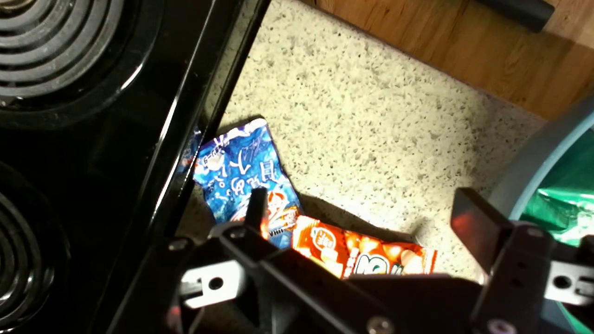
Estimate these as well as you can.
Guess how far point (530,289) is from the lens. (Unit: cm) Around 8.3 cm.
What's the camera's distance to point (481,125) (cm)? Looks like 29.9 cm.
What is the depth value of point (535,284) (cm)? Maybe 8.5 cm.
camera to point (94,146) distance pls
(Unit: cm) Roughly 26.6 cm from the viewpoint.
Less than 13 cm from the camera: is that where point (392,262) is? no
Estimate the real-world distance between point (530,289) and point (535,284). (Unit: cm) Somewhere around 0.3 cm.
